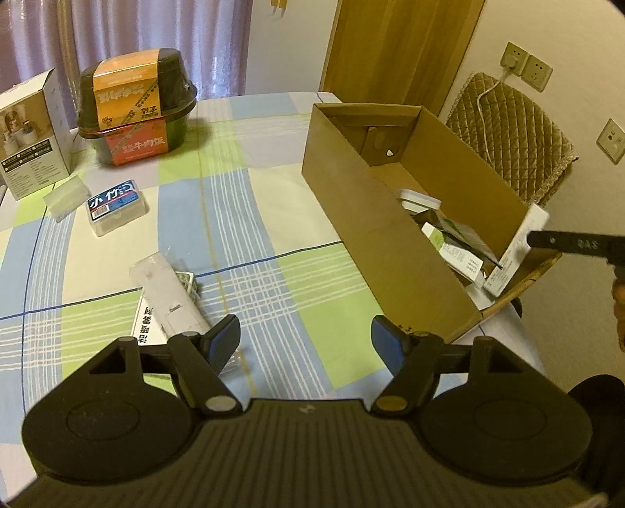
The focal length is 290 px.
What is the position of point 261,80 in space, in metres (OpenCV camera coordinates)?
(-0.195, -0.718, 1.084)

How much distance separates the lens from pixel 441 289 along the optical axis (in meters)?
0.232

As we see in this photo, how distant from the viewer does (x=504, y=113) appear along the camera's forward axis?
0.623m

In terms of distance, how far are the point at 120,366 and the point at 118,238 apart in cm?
32.5

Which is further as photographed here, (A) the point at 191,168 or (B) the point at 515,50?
(B) the point at 515,50

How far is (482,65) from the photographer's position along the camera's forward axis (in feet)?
2.181

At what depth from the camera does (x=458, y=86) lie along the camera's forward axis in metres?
0.783

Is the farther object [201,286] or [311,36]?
[311,36]

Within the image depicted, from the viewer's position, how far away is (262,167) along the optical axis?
45.6cm

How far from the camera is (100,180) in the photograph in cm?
38.7

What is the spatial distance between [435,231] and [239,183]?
29.6cm

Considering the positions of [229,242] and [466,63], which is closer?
[229,242]

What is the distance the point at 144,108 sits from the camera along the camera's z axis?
34.1cm

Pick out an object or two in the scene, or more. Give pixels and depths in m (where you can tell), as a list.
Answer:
- orange sleeve (136,109): 0.336 m
- grey wrapped packet (168,296): 0.257 m
- open cardboard box (351,195): 0.332 m
- small clear box (65,193)
- blue label (116,203): 0.329 m
- white carton (31,129)

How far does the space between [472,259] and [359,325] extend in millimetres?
145

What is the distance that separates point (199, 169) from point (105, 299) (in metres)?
0.249

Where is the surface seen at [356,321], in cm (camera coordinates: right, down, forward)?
(5.6, 8.3, 32.4)

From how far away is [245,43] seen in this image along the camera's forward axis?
1141 millimetres
